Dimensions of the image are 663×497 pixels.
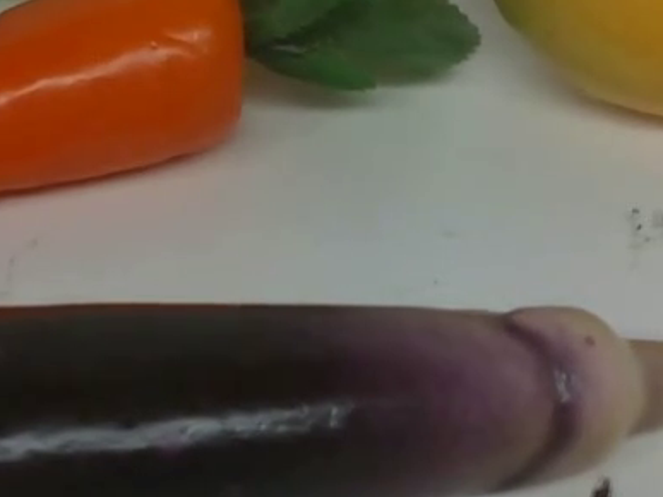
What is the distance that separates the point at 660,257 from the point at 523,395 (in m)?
0.07

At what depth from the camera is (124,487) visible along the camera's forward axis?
0.23 metres

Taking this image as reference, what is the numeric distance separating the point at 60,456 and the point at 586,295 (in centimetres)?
11.9

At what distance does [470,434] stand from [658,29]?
10.6 cm

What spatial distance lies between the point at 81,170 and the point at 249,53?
4.4 centimetres

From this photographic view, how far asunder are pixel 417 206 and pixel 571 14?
0.162 ft

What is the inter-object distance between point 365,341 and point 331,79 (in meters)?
0.10

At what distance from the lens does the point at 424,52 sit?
0.34 metres

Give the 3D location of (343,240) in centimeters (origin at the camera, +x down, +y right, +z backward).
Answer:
(-0.2, 0.2, -31.6)

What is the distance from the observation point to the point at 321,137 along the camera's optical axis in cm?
33.9

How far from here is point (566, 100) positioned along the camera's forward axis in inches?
13.74

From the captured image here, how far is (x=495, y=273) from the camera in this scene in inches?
12.22

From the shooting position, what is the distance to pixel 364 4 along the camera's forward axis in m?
0.33

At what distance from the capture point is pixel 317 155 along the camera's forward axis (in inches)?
13.19

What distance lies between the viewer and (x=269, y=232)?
1.043 ft

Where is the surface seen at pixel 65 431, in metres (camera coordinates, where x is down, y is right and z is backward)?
(0.028, -0.040, -0.233)

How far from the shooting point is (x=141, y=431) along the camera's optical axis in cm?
23.5

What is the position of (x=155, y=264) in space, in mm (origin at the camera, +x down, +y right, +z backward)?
(3, -35, -309)
